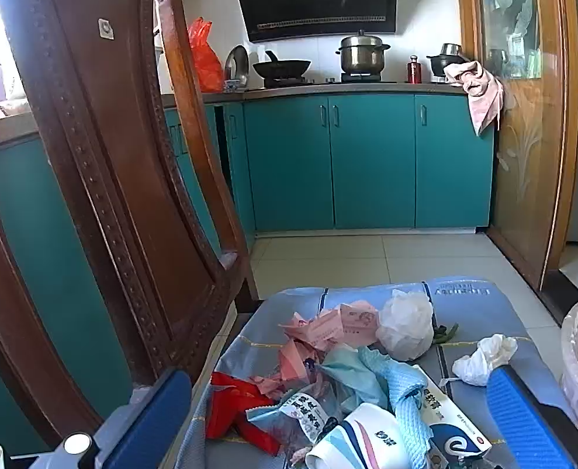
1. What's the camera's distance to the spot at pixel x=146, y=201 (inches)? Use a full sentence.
In this image, the depth of the spot at pixel x=146, y=201 is roughly 12.6 in.
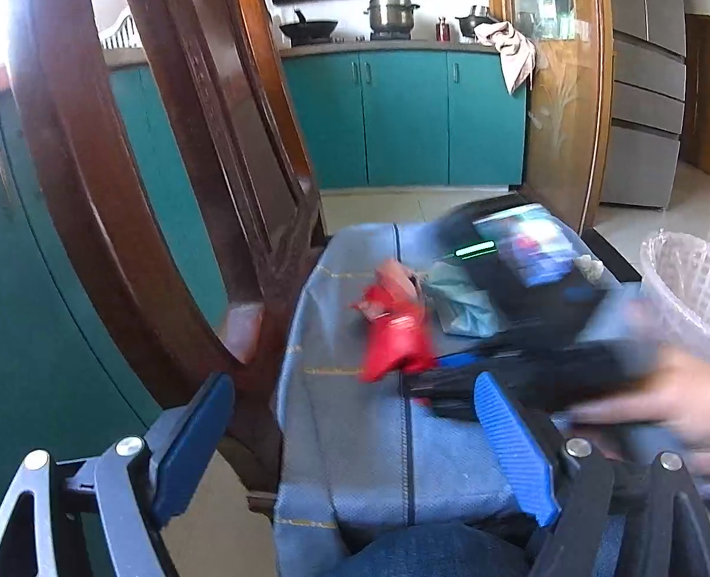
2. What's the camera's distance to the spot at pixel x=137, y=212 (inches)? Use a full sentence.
In this image, the depth of the spot at pixel x=137, y=212 is roughly 5.1 in.
